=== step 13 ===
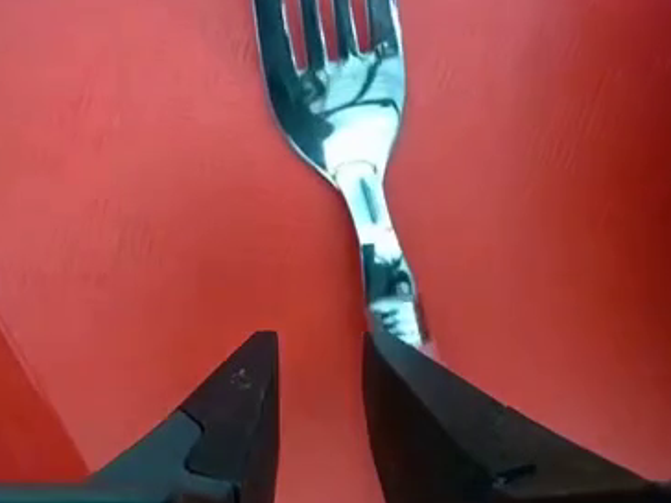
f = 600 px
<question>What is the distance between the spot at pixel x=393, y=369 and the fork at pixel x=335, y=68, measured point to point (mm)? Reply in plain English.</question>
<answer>Close to 62 millimetres.</answer>
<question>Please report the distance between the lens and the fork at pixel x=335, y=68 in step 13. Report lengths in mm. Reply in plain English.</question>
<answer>The depth is 118 millimetres.</answer>
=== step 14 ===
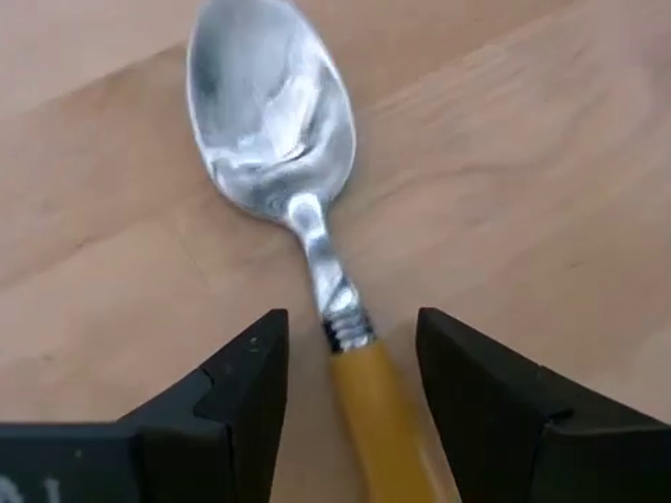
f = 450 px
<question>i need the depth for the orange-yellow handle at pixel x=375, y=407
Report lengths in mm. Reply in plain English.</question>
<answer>100 millimetres, roughly.</answer>
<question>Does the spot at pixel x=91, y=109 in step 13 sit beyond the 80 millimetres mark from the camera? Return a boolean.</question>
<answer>True</answer>
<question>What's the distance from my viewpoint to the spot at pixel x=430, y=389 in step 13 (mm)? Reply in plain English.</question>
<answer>Estimated at 79 millimetres.</answer>
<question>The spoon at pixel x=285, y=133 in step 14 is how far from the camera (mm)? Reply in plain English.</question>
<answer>Estimated at 117 millimetres.</answer>
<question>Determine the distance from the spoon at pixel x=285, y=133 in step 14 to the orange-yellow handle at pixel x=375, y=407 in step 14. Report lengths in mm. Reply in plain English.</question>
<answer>Best guess: 71 millimetres.</answer>
